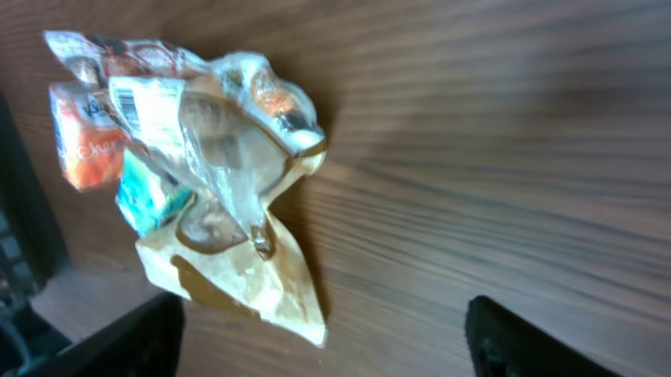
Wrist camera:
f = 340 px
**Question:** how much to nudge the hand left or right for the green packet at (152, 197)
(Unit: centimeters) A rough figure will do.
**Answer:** It comes to 13 cm left.

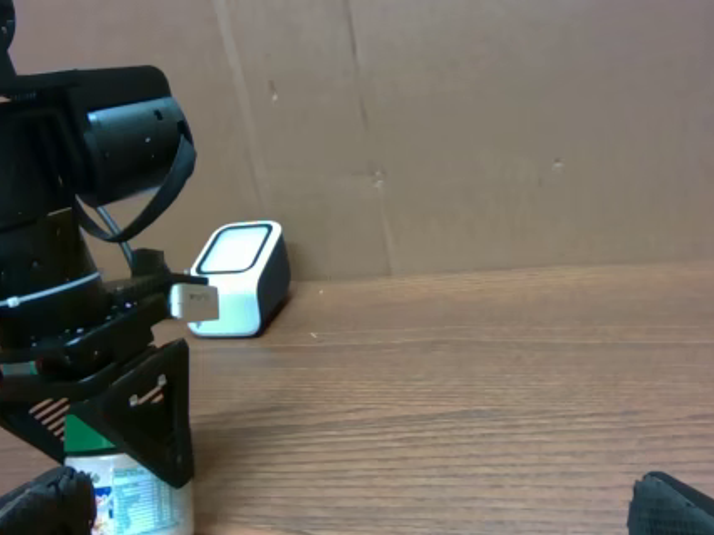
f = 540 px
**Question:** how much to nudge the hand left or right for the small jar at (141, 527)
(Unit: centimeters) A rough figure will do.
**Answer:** It comes to 12 cm left.

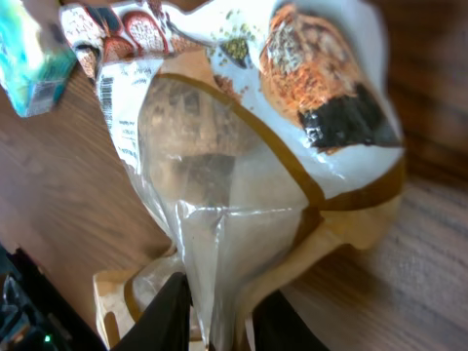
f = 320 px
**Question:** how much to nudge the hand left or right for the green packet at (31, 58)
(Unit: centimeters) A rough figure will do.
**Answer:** It comes to 11 cm left.

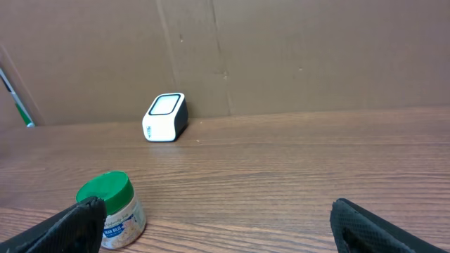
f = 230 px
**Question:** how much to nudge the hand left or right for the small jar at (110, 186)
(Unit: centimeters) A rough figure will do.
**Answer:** It comes to 15 cm left.

